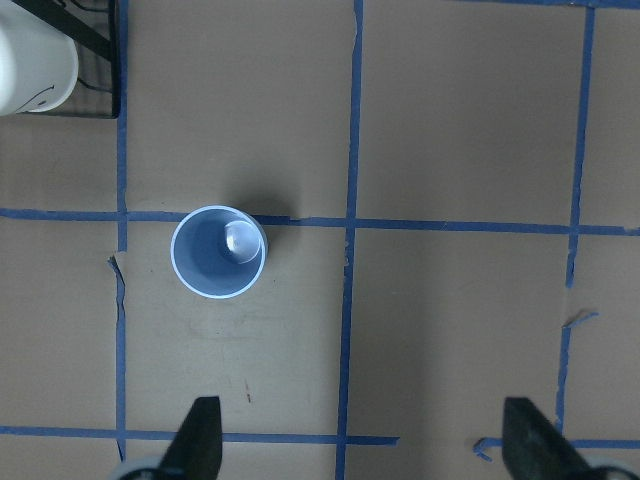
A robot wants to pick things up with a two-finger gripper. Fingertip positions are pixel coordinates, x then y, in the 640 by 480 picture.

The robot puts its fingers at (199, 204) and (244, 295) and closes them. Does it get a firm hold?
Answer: Yes

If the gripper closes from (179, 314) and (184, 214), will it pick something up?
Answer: No

